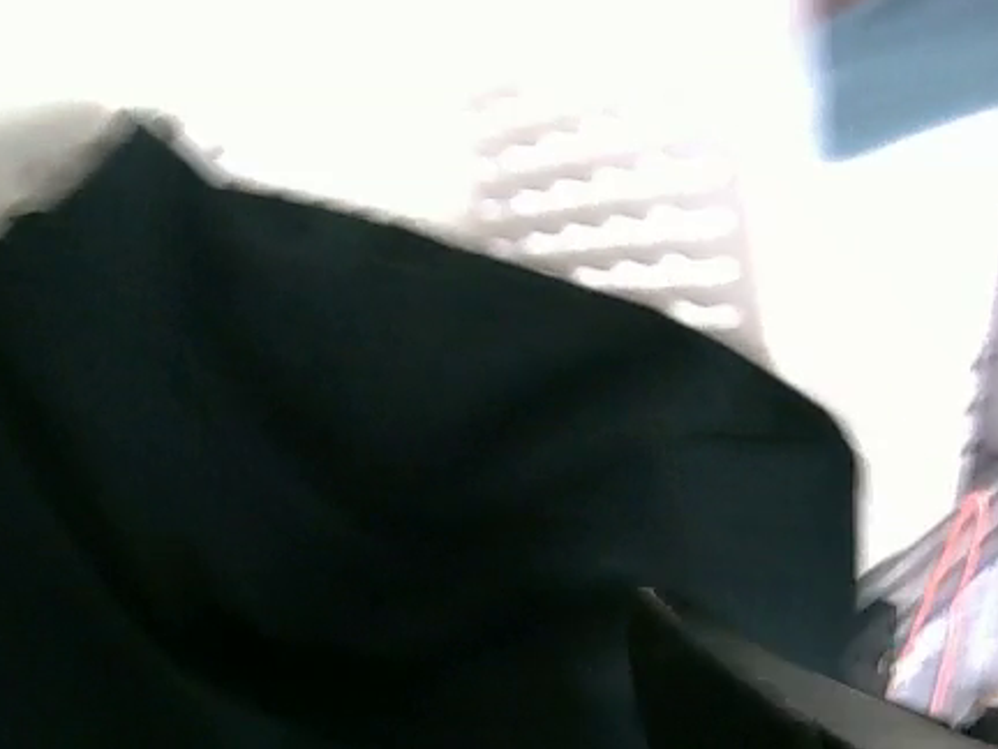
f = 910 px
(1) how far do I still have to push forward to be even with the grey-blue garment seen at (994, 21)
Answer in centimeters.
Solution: 22.4 cm.
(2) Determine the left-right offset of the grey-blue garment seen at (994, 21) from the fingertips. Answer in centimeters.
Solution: Right by 20.4 cm.
